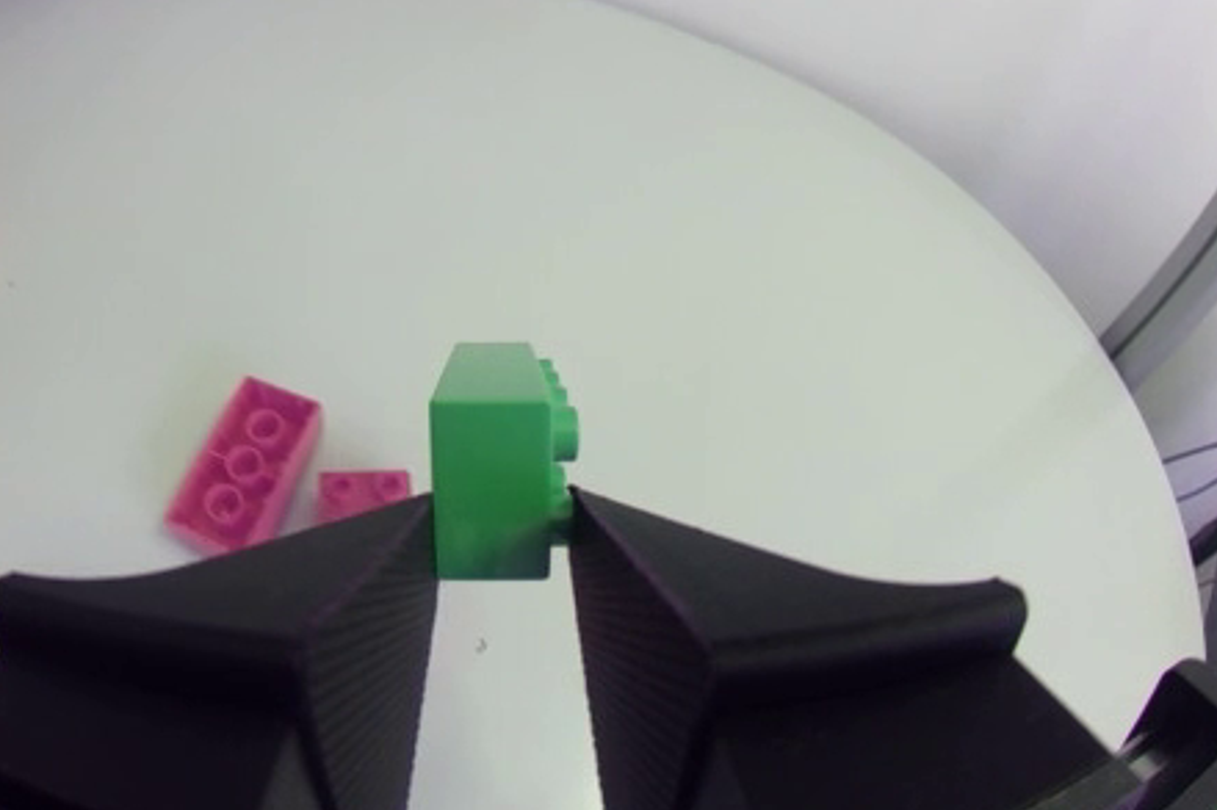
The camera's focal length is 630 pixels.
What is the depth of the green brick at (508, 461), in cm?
11.1
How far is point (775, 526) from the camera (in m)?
0.239
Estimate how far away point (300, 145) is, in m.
0.342
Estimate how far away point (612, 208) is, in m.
0.352
